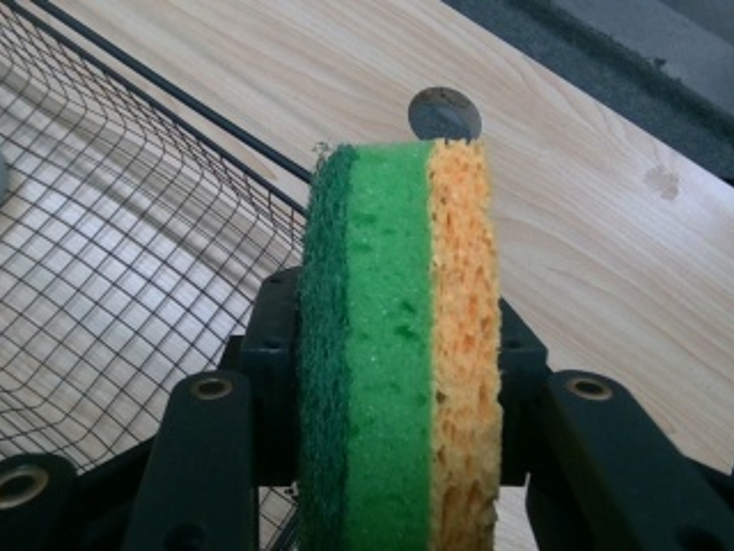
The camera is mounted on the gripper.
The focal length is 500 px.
Prompt: What's the depth to the surface at 684,97 in cm? Return JSON.
Response: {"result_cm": 123.5}

Prompt: distance from camera to the surface at 97,359 in cm? Return JSON.
Response: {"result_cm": 24.1}

Prompt: How far away from the viewer does the surface at 478,210 sit in cm? Return JSON.
Response: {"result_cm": 7.1}

Prompt: In this picture, how far from the camera is the surface at 434,435 in cm? Return JSON.
Response: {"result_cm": 6.4}

